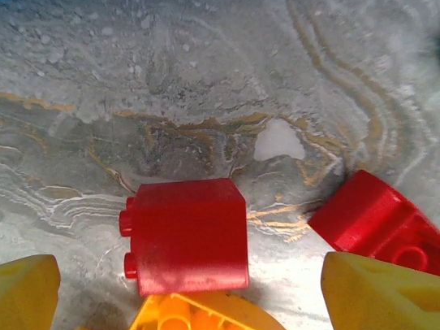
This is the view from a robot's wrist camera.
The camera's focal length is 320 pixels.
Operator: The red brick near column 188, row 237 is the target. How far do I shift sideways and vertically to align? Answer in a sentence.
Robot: Before approaching the red brick near column 188, row 237, the arm must first move 0.0 cm to the right and 0.1 cm up.
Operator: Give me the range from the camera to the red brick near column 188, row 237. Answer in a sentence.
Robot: In this image, the depth of the red brick near column 188, row 237 is roughly 10.5 cm.
